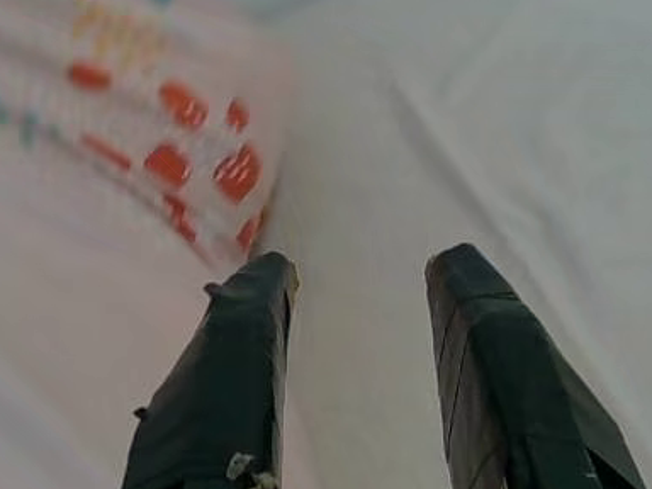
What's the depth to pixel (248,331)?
7.7 centimeters
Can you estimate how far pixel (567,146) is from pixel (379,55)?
23.7 centimeters
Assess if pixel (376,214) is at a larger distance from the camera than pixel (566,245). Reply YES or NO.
YES
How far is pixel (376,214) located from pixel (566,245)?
14.4 centimeters
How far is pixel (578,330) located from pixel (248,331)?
36.2 centimeters
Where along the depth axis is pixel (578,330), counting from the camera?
40.3 centimeters
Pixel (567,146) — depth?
49.6 centimeters
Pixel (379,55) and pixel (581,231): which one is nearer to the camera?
Pixel (581,231)
